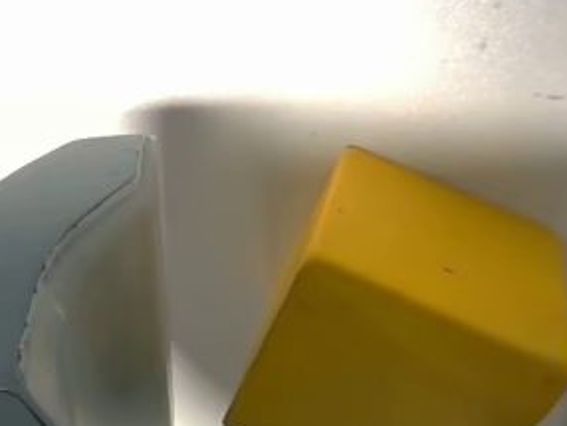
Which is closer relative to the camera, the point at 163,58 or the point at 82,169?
the point at 82,169

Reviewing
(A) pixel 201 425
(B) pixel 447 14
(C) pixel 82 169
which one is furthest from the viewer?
(A) pixel 201 425

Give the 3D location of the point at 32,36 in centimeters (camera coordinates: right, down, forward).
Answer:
(-5.0, -3.5, 14.9)

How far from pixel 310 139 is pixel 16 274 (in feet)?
0.250

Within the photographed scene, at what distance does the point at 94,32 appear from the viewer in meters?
0.146

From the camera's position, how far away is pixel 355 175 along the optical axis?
0.449ft

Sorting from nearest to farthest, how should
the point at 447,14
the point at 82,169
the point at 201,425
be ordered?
the point at 82,169, the point at 447,14, the point at 201,425

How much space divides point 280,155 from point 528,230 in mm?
46

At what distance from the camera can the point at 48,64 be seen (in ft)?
0.495

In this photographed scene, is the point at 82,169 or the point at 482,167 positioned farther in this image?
the point at 482,167

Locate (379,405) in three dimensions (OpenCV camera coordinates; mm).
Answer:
(14, 29, 123)

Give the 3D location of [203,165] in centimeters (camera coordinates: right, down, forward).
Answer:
(-1.6, -1.0, 15.5)

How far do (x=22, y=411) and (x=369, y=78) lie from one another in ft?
0.301

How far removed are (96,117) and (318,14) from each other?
50 mm

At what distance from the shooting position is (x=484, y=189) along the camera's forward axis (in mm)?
146

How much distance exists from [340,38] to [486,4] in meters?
0.024

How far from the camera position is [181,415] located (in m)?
0.190

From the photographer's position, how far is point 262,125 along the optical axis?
0.487 feet

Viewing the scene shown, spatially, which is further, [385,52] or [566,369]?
[385,52]

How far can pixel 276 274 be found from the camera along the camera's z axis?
0.539 ft

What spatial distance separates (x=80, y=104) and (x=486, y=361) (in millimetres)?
90

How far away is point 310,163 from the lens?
15.0 cm

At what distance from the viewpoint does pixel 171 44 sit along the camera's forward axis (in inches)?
5.67
